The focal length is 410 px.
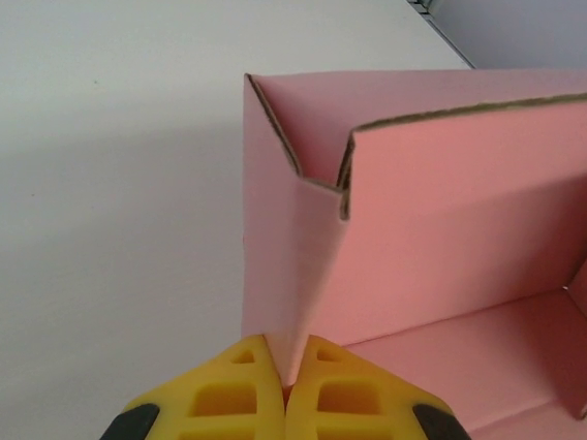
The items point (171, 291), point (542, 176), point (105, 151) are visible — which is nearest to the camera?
point (542, 176)

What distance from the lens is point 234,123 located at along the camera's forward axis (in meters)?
0.379

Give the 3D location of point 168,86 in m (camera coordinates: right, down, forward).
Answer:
(-0.117, -0.126, 0.375)

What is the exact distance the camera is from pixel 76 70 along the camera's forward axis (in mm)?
347

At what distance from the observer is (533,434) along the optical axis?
15.3 cm

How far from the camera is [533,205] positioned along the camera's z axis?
0.488 ft

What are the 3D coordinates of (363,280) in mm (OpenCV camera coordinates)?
(25, 21, 145)

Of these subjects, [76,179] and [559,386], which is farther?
[76,179]

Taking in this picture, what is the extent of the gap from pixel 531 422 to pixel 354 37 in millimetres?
503

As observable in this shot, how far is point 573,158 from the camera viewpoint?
0.455 feet

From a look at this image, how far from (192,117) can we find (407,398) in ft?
1.118

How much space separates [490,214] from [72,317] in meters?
0.236

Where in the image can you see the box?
[455, 221]

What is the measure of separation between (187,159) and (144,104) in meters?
0.069

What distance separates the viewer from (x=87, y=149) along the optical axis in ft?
1.017

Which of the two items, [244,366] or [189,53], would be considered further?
[189,53]

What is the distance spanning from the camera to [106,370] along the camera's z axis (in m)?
0.237

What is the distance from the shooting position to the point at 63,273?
0.842 feet
